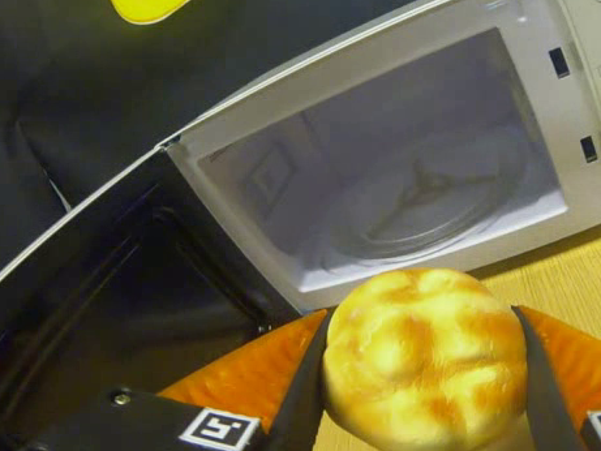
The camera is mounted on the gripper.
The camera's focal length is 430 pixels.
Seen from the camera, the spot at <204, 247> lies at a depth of 0.348 m.
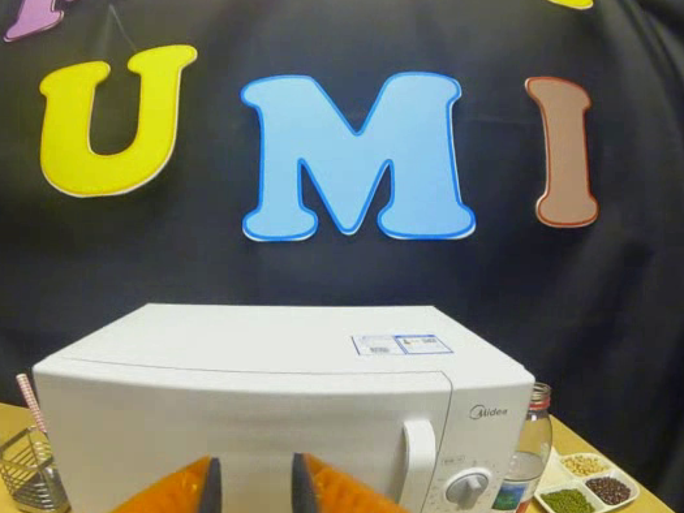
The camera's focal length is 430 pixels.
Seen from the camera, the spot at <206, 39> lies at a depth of 0.634 m.
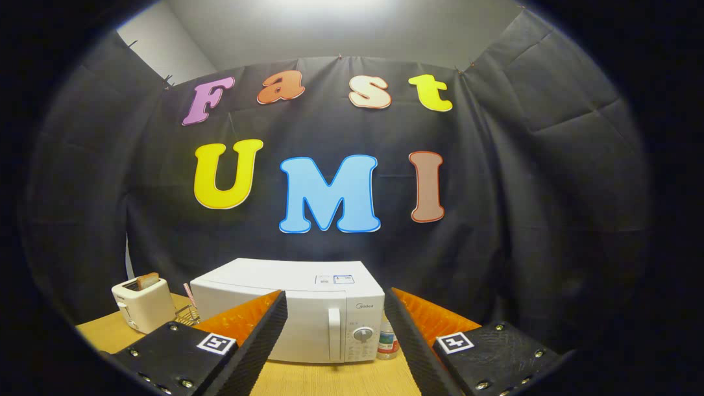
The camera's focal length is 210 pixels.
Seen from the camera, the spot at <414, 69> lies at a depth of 0.874 m.
